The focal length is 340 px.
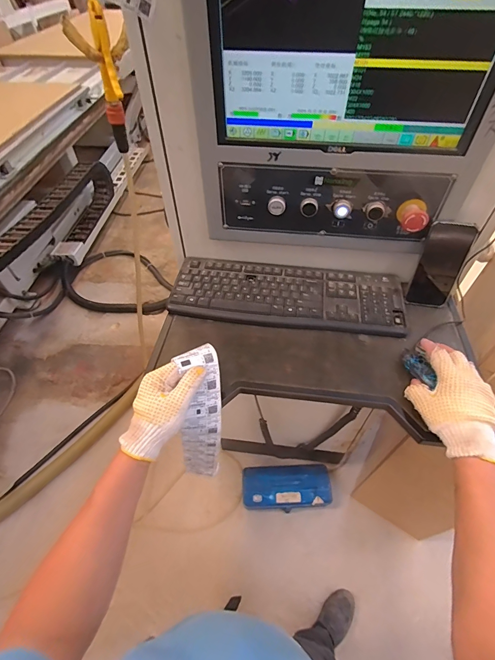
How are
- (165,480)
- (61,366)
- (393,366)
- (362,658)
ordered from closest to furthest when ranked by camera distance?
(393,366) < (362,658) < (165,480) < (61,366)

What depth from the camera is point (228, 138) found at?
514 mm

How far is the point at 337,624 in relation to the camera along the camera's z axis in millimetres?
1168

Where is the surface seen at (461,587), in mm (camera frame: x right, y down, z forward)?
(237, 285, 377)

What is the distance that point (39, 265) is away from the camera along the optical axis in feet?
7.269

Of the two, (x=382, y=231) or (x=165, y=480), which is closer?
(x=382, y=231)

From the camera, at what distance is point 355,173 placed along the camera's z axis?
0.522 m

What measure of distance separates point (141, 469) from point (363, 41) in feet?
2.000

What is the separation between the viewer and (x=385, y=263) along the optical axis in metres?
0.681

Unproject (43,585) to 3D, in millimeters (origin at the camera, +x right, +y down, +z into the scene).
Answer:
(-231, 290, 393)

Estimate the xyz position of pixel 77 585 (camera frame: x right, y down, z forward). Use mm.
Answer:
(-195, 294, 398)

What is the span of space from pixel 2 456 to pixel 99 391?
1.551 ft

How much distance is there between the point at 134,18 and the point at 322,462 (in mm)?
1528

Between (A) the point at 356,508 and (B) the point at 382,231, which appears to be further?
(A) the point at 356,508

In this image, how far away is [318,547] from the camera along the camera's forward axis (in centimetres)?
134.1

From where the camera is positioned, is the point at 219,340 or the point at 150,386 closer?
the point at 150,386

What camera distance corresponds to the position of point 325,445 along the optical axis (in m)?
1.415

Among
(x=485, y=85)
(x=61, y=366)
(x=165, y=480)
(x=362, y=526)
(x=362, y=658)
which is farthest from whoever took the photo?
(x=61, y=366)

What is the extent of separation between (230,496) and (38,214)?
193.0 centimetres

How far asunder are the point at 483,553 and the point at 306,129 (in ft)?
1.901

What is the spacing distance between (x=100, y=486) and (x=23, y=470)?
139.9cm

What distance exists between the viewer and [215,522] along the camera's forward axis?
4.606ft

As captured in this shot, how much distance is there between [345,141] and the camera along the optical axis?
50.0 cm
